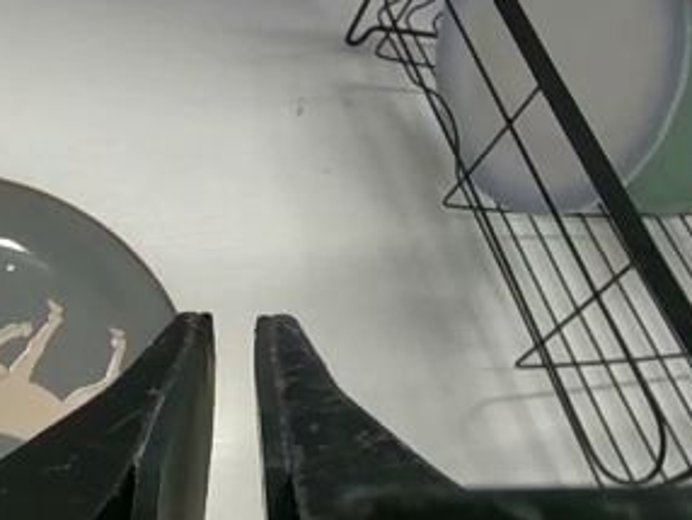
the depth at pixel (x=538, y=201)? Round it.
57 centimetres.
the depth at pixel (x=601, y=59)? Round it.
53 centimetres.
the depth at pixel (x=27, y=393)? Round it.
42 centimetres.
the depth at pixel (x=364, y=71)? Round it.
69 centimetres.
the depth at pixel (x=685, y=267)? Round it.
75 centimetres.
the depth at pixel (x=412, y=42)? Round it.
75 centimetres.
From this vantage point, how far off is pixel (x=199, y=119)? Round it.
58 centimetres.
